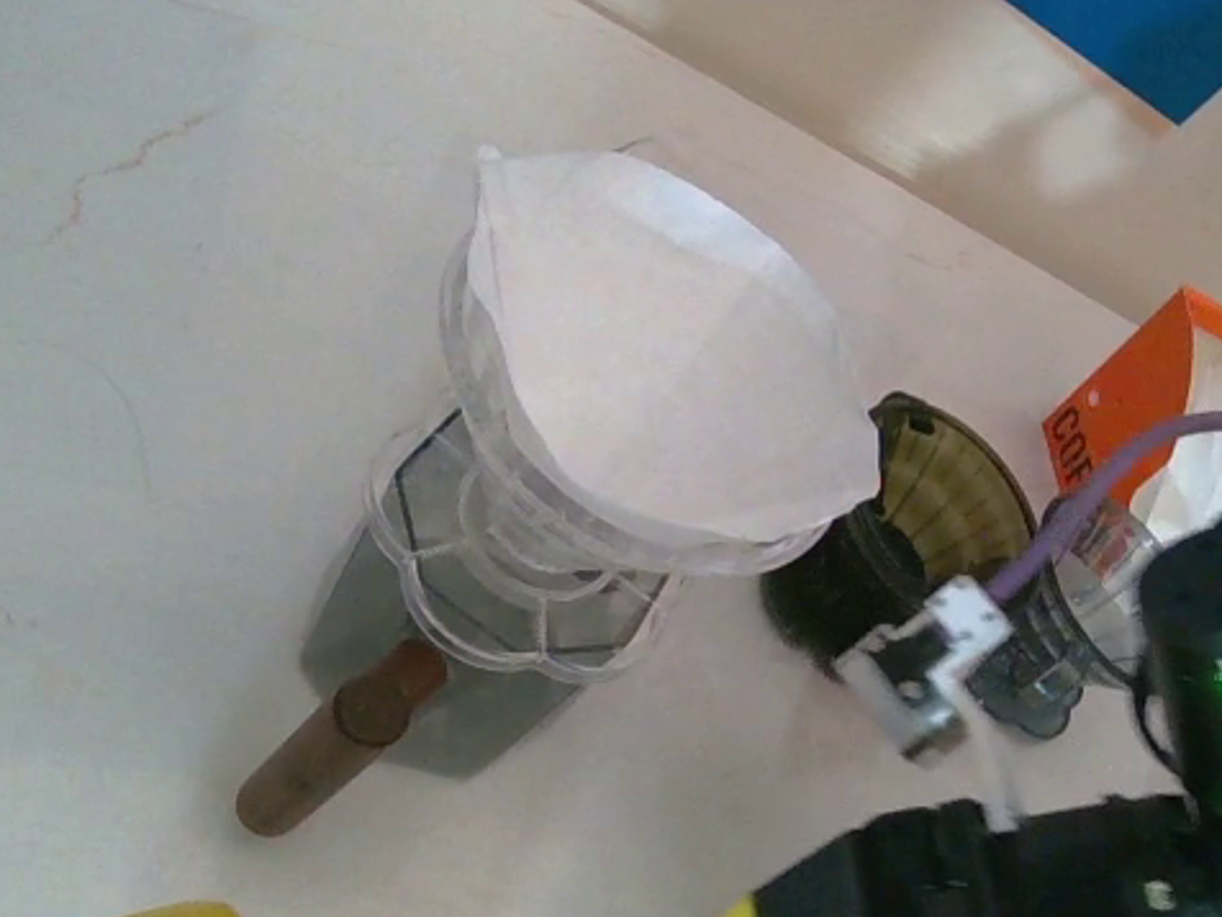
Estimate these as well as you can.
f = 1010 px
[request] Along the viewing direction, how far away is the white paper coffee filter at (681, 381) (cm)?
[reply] I'd say 21.8 centimeters.
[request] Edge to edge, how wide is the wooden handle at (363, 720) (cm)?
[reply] Maybe 1.8 centimeters.
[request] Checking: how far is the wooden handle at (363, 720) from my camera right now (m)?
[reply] I'd estimate 0.240 meters.
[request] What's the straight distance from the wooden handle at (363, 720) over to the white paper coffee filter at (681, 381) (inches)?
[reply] About 4.3 inches.
